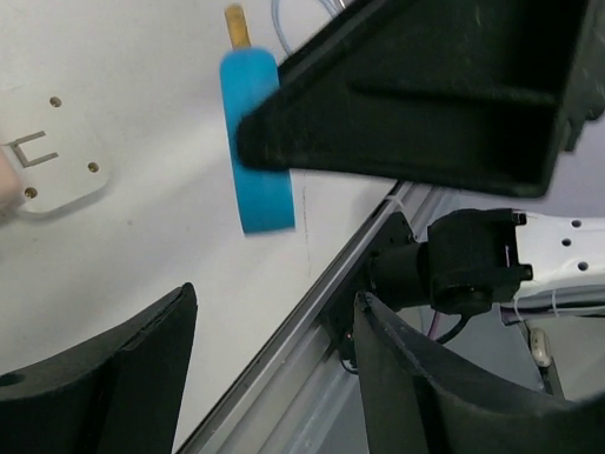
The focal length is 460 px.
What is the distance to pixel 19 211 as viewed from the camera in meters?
0.23

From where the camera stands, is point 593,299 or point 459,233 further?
point 593,299

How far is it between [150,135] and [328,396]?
262 millimetres

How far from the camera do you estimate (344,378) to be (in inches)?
16.56

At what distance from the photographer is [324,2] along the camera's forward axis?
55.3 cm

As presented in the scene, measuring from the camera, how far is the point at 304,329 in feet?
1.30

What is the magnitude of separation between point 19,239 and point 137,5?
0.667 ft

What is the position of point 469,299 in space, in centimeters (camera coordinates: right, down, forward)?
(13.9, 6.0, 38.4)

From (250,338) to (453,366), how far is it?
0.28 metres

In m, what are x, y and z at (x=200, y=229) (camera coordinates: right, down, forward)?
(-0.077, 0.002, 0.345)

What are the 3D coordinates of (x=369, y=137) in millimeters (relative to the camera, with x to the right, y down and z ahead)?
(17, -23, 122)

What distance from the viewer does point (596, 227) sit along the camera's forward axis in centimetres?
36.6

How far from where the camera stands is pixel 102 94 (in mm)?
312

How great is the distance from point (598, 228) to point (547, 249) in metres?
0.04

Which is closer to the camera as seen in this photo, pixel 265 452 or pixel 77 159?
pixel 77 159

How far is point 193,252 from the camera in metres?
0.34

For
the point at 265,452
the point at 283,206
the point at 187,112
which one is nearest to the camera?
the point at 283,206

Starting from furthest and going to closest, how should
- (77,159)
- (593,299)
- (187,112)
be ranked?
(593,299)
(187,112)
(77,159)

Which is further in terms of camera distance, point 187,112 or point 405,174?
point 187,112

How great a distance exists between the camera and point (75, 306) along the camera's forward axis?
26.6 cm

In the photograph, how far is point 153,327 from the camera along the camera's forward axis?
105 mm

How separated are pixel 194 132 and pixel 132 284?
0.436 ft
